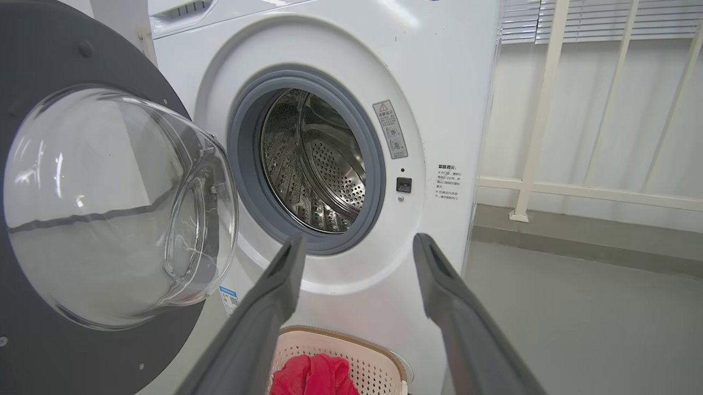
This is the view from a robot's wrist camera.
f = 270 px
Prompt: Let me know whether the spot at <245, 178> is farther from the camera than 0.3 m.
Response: Yes

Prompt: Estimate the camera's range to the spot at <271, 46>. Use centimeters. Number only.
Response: 41

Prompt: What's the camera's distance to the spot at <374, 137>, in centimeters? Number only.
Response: 39

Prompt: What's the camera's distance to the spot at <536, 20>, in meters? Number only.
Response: 0.99

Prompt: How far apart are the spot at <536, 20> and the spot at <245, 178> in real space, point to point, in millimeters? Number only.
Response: 1230

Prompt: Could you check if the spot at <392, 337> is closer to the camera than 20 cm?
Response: No

